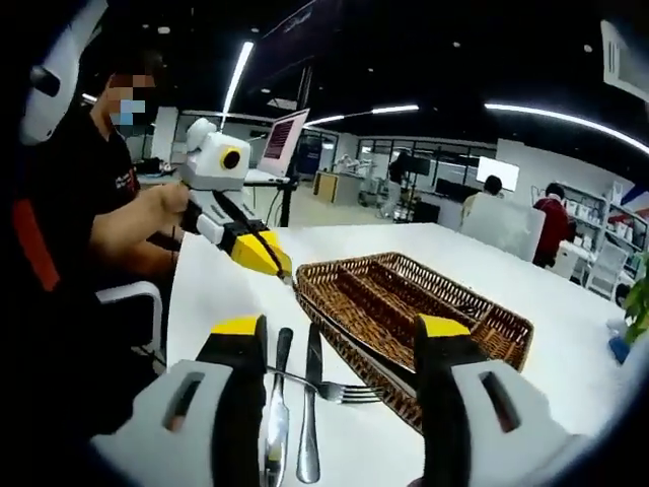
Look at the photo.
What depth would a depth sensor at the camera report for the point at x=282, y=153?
0.721m
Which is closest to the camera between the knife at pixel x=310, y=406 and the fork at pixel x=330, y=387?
the knife
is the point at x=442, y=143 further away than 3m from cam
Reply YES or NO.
YES
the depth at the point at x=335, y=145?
5.480m
